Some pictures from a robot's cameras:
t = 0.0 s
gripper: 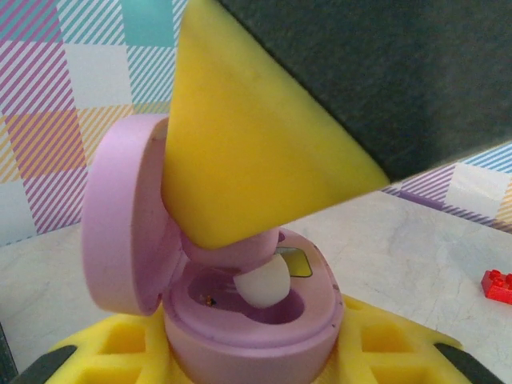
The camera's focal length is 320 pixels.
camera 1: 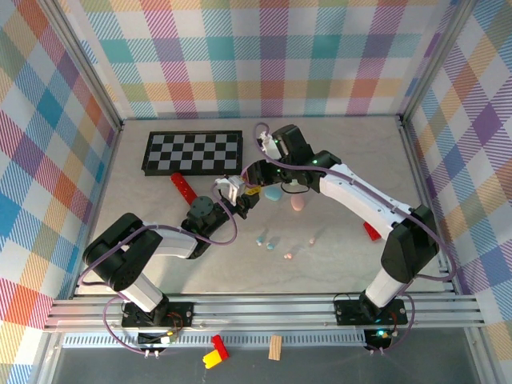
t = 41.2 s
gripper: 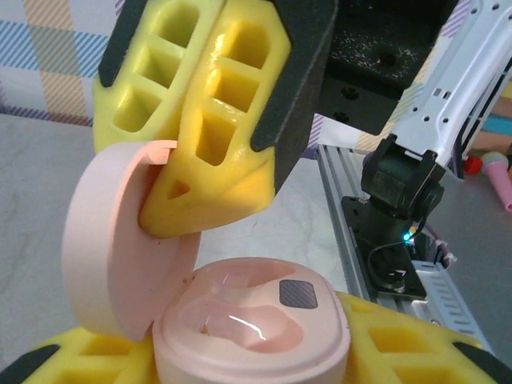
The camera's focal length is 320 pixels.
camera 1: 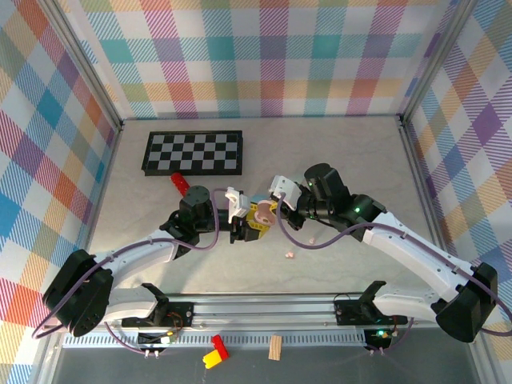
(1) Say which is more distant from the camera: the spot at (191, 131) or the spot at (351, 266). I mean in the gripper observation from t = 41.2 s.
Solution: the spot at (351, 266)
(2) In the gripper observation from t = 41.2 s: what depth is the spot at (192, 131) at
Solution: 74 mm
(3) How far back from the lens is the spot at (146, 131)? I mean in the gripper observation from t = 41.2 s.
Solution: 75 mm
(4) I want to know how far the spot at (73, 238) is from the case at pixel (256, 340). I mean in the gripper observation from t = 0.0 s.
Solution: 468 mm
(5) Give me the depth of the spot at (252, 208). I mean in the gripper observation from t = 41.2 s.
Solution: 87 mm
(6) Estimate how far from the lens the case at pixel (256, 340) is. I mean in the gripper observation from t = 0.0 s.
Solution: 52 mm
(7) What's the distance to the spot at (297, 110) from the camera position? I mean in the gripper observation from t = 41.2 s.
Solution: 74 mm
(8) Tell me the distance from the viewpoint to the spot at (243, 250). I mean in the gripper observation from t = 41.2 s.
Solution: 404 mm
